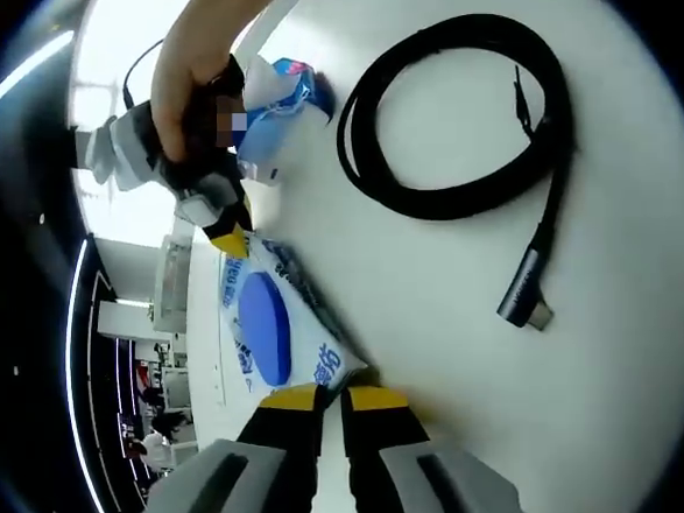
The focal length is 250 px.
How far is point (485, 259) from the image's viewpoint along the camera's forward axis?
84mm

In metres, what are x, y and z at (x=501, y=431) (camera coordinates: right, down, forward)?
(0.061, 0.065, 0.060)

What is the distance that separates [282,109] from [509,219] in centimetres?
17.4

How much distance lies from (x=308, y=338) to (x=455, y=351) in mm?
86

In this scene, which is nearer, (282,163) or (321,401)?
(321,401)

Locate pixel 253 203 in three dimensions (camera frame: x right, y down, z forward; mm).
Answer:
(-117, -71, 308)

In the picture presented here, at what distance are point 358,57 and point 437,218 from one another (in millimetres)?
200

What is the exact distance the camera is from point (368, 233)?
0.443 ft

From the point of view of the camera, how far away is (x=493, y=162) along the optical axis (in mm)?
84

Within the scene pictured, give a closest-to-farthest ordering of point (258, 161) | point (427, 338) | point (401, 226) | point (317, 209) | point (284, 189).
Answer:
point (427, 338)
point (401, 226)
point (317, 209)
point (258, 161)
point (284, 189)

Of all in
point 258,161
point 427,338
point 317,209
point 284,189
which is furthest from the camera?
point 284,189

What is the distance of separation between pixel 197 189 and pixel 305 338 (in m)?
0.14

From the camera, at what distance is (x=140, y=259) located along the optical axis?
10.450ft

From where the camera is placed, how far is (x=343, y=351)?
0.12 meters

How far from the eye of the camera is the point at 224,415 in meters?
0.31

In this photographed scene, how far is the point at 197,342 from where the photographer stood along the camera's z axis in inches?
21.97

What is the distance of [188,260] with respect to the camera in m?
0.93

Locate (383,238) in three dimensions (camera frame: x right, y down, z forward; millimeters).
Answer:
(22, -9, 126)

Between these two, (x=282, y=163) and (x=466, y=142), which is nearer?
(x=466, y=142)

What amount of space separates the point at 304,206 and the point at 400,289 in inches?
4.52

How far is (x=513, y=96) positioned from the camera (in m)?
0.07

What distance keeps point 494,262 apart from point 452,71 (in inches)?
4.43

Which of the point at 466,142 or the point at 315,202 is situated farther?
the point at 315,202
